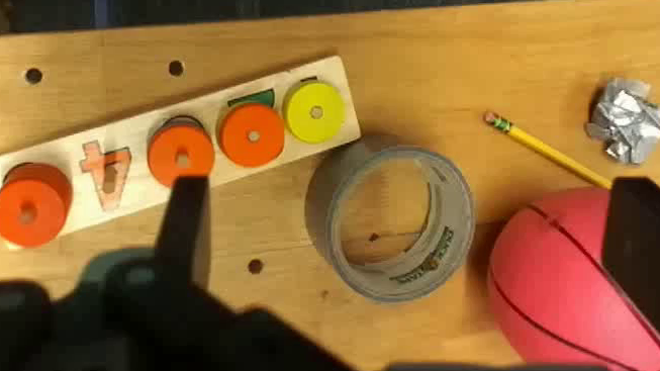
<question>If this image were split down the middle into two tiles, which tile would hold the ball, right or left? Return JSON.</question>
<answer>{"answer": "right"}</answer>
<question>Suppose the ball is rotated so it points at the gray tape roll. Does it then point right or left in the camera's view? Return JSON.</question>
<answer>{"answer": "left"}</answer>
